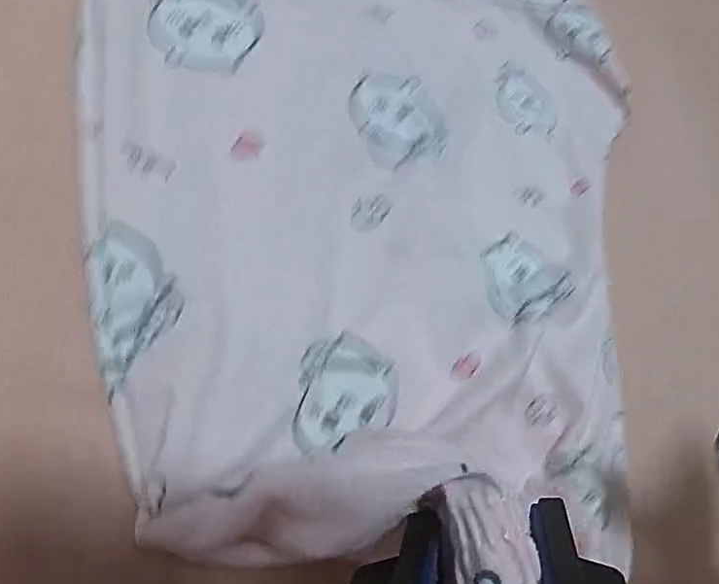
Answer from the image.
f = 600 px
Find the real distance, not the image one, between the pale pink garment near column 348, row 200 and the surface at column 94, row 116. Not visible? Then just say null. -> 4 inches
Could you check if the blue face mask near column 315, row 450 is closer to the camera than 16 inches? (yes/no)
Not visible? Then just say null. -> null
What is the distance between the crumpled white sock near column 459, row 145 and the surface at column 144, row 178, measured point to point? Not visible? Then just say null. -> null
